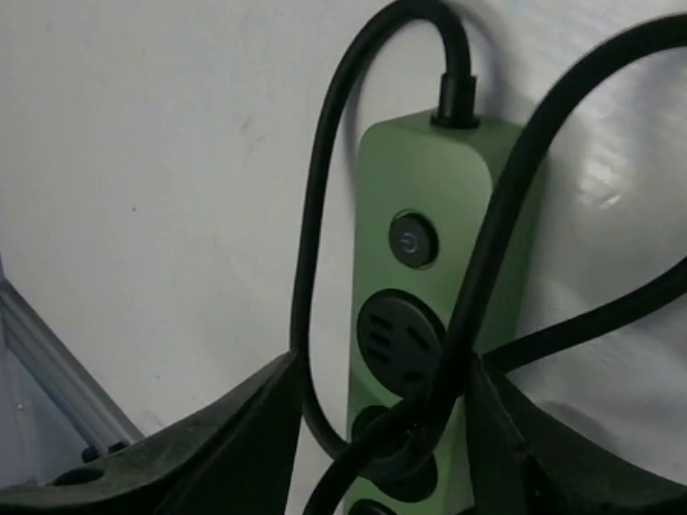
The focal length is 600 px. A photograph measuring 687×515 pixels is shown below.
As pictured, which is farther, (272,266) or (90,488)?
(272,266)

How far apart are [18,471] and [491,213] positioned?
2.416 feet

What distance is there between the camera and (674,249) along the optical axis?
0.474 ft

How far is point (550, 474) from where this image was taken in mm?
72

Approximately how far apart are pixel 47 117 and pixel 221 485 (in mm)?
360

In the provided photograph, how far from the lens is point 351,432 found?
0.213 m

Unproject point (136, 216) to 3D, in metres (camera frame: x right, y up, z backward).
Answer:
(-0.114, 0.022, -0.344)

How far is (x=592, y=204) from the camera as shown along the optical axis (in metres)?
0.157

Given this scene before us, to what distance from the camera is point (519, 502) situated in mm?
74

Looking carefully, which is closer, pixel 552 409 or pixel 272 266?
pixel 552 409

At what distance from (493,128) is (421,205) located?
0.028 meters

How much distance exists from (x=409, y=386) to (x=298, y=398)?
0.049 m

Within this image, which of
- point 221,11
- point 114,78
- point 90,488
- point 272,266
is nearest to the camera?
point 90,488

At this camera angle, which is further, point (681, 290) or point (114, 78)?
point (114, 78)

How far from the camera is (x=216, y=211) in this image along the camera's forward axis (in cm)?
28.7

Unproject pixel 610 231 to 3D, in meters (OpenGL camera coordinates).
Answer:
(0.072, 0.007, -0.155)

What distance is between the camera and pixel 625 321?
0.147 metres

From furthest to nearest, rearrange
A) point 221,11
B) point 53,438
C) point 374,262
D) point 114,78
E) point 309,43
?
point 53,438 > point 114,78 > point 221,11 > point 309,43 > point 374,262

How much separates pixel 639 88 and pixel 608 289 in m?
0.053

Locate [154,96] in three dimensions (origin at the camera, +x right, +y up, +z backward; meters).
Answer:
(-0.088, 0.075, -0.294)

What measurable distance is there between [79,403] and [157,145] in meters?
0.296

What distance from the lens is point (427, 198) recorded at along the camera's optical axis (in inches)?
6.26

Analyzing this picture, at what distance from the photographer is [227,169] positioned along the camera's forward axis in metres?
0.270
